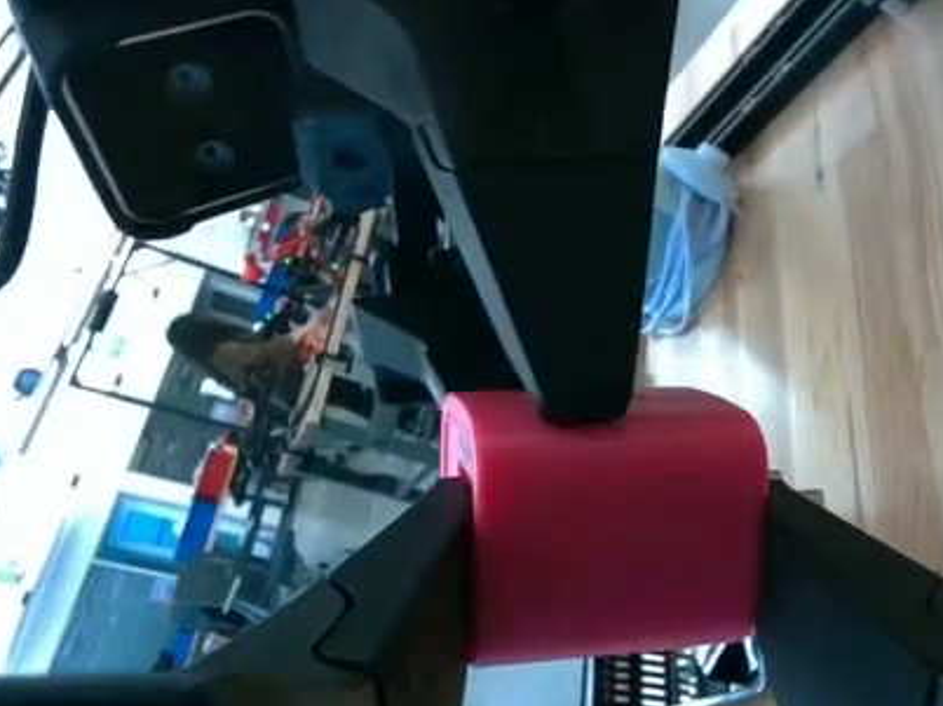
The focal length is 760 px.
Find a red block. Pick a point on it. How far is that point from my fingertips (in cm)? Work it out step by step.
Where the fingertips would meet: pixel (626, 521), depth ≈ 11.0 cm
Red block: pixel (615, 507), depth ≈ 8.9 cm
Ahead = object depth - fingertip depth = 8.9 - 11.0 = -2.1 cm
Right of the fingertips ≈ -0.3 cm
Down from the fingertips ≈ -0.5 cm
Distance = √(ahead² + right² + down²) = √((-2.1)² + (-0.3)² + (-0.5)²) = 2.2 cm
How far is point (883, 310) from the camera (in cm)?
41.3
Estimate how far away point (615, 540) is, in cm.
8.9
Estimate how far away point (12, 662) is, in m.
3.191
